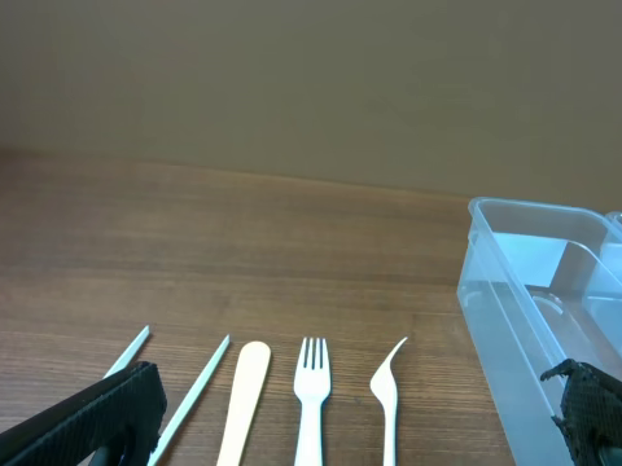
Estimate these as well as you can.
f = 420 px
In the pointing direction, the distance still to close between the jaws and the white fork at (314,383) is 15.2 centimeters.
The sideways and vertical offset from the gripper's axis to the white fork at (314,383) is 3.6 centimeters to the left and 15.7 centimeters down.
